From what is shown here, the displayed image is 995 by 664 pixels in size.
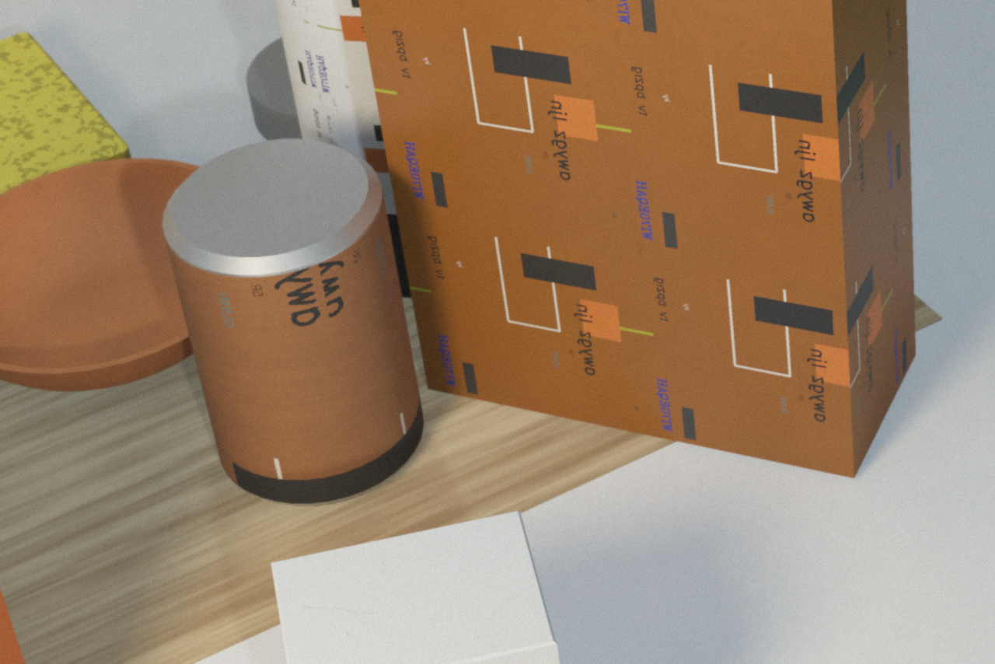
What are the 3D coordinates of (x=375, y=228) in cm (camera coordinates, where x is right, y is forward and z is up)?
(-4.0, 87.4, 3.4)

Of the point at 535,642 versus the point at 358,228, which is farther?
the point at 358,228

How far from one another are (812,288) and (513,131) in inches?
4.33

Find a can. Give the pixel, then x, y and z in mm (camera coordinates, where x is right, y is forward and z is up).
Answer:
[296,320], at (-66, 869, 4)

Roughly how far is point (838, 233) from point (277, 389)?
19.4cm

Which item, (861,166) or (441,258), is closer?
(861,166)

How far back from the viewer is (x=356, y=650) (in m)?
0.744

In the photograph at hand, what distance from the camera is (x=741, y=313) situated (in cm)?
87.7

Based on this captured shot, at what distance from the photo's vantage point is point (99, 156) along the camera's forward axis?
1.063 metres

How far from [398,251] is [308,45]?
90mm

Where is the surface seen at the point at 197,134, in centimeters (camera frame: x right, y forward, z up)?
(-12.6, 111.5, 8.3)

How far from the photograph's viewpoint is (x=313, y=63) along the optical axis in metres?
0.956

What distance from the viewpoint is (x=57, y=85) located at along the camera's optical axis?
110.6 cm

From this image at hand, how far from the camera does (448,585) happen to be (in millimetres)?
759

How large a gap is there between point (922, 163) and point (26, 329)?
1.159 ft

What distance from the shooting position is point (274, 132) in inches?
43.18

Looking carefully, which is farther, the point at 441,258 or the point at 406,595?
the point at 441,258

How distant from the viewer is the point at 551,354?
92.7 cm
